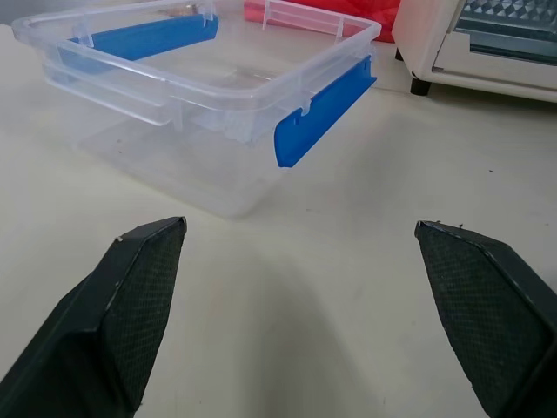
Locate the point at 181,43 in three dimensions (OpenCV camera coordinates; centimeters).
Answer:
(-7.4, -12.8, 26.3)

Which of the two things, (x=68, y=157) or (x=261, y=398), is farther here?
(x=68, y=157)

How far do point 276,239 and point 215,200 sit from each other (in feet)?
0.14

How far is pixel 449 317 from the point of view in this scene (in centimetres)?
8.4

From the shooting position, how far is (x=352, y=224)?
0.19 meters

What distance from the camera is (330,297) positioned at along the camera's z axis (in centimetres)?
14.8

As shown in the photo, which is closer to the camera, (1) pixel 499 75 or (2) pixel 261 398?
(2) pixel 261 398

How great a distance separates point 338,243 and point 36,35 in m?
0.17

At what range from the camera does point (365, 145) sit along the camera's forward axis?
0.26 meters

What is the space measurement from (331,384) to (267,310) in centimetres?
3.7

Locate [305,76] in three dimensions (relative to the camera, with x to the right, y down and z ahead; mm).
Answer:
(12, -59, 151)

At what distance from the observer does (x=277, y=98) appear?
13.3 centimetres

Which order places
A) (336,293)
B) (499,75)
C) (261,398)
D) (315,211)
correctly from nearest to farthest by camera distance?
(261,398), (336,293), (315,211), (499,75)

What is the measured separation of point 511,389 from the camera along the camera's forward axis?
0.207 ft

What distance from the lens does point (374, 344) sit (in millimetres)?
132

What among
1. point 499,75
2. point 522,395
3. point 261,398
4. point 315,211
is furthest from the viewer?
point 499,75

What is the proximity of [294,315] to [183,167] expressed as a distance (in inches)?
4.59

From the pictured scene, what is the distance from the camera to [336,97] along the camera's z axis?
0.19m

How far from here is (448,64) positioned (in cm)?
29.9

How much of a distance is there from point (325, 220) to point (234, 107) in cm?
8.7

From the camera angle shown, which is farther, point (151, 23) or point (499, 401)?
point (151, 23)

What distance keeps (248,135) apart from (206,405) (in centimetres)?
9.8

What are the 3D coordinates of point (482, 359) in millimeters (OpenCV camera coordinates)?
(42, 31, 71)
